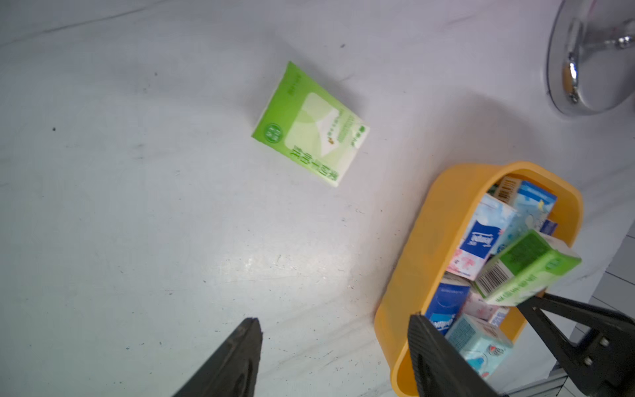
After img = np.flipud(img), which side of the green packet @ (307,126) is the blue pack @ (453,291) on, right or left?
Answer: Right
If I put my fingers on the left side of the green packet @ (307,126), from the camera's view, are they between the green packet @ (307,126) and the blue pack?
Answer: No
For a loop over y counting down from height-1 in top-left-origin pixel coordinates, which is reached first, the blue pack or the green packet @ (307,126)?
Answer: The blue pack
